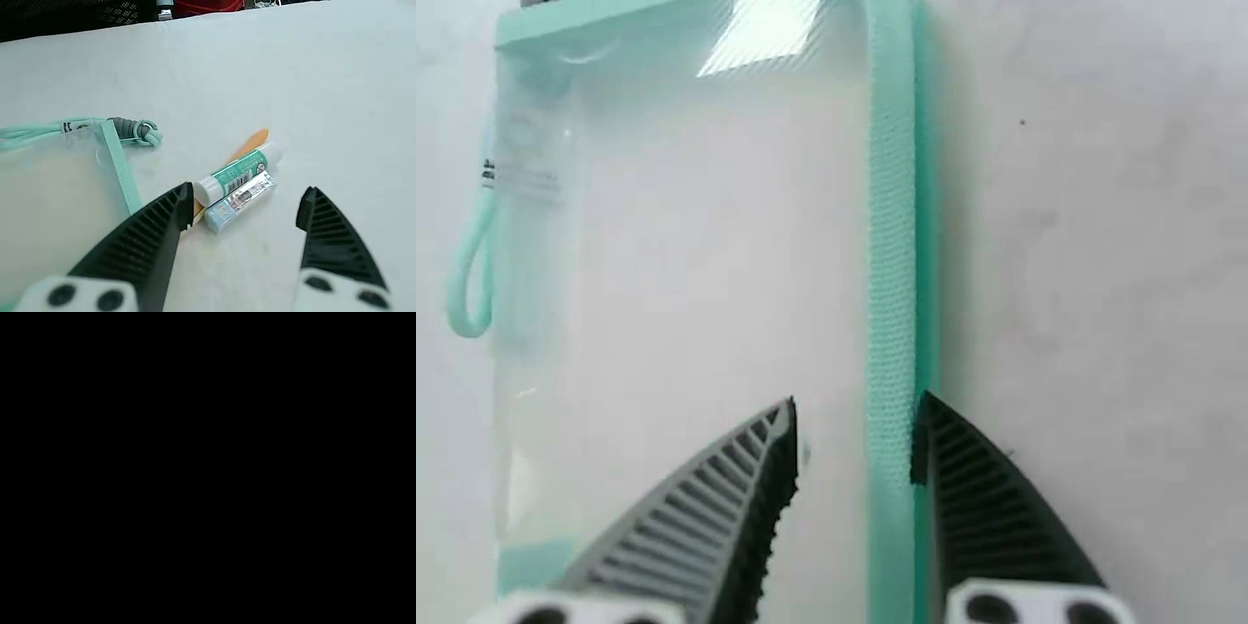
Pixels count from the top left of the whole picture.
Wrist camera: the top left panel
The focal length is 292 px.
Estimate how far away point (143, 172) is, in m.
0.242
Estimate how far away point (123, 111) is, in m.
0.288
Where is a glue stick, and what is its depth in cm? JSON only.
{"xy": [237, 171], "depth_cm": 21.6}
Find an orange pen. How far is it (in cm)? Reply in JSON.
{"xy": [250, 144], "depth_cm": 26.2}
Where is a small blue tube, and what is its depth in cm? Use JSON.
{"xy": [237, 198], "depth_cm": 20.8}
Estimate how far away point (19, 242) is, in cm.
20.1
